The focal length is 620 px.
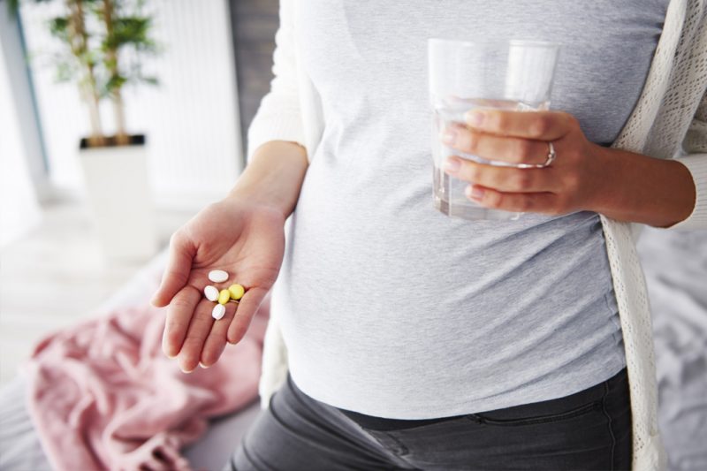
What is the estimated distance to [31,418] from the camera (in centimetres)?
130

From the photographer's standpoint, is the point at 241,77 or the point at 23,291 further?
the point at 241,77

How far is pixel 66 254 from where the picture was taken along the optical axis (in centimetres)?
290

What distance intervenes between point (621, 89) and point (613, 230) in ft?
0.49

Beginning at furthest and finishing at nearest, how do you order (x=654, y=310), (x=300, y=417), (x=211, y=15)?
(x=211, y=15), (x=654, y=310), (x=300, y=417)

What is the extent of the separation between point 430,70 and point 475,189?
12cm

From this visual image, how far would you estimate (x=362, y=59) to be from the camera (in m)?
0.68

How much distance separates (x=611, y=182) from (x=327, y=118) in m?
0.35

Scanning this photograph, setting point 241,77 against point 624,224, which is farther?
point 241,77

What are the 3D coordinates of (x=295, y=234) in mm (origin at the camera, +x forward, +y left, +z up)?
(769, 72, 1)

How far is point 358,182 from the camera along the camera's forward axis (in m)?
0.69

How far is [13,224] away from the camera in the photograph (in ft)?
10.4

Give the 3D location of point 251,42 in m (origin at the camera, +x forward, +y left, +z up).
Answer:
(3.09, 0.51, 0.96)

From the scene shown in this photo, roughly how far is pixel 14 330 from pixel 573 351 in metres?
2.21

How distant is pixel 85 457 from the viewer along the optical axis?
120 cm

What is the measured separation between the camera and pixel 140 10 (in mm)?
2758

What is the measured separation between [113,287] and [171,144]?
105 cm

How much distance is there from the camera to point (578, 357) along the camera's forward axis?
2.21 ft

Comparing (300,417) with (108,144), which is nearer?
(300,417)

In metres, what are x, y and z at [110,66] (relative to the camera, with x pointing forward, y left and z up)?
(2.54, 1.00, 0.69)

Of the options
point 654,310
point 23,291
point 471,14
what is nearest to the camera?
point 471,14

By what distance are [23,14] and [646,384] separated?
11.7 feet

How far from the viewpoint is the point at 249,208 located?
75cm
